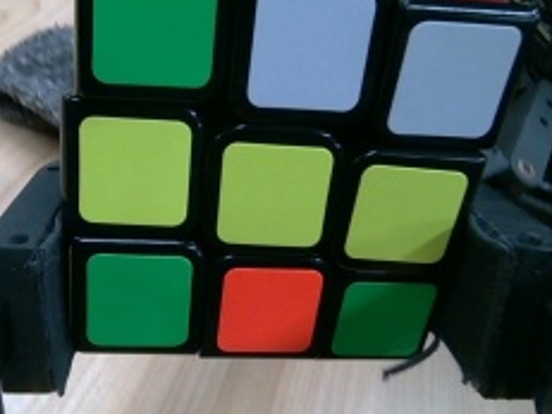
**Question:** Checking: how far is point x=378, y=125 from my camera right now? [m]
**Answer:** 0.078m

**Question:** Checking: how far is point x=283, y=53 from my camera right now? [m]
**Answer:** 0.071m

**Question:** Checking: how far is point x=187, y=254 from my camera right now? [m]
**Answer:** 0.081m

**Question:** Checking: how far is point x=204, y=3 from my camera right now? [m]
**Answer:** 0.067m

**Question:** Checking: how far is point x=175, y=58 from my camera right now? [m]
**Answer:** 0.069m

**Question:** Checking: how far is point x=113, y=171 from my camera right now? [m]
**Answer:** 0.074m

